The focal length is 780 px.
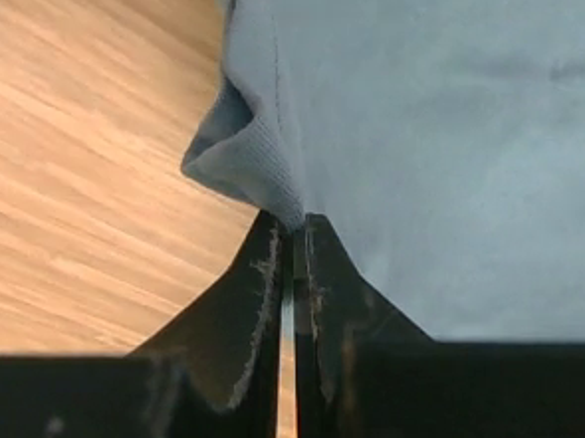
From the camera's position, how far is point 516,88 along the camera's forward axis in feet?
0.983

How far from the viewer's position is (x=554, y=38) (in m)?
0.295

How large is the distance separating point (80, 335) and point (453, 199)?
15.4cm

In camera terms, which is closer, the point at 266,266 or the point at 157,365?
the point at 157,365

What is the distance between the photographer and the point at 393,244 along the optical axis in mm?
321

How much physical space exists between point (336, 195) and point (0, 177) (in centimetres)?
12.0

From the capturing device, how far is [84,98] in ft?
0.807

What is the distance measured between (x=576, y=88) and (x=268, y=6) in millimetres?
139

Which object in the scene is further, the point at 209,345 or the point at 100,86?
the point at 100,86

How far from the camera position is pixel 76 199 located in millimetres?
264

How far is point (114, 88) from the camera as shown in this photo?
0.247m

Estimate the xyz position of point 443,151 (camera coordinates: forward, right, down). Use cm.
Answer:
(30.4, 5.9, -2.7)

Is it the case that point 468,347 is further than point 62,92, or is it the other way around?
point 62,92

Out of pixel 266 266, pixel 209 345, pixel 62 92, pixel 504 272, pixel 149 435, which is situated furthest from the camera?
pixel 504 272

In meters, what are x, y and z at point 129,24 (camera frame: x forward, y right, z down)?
(0.238, -0.051, -0.060)

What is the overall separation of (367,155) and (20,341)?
142 millimetres

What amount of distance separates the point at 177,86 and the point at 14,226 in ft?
0.234

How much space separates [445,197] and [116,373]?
29.2 centimetres

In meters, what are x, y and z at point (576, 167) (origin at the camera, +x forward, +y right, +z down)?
(0.333, 0.123, -0.022)

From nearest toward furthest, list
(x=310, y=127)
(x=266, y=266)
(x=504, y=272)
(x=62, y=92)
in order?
1. (x=266, y=266)
2. (x=62, y=92)
3. (x=310, y=127)
4. (x=504, y=272)

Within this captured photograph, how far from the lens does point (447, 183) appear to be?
1.029ft

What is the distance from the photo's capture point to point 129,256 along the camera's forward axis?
0.283 m

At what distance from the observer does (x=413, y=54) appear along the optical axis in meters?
0.277
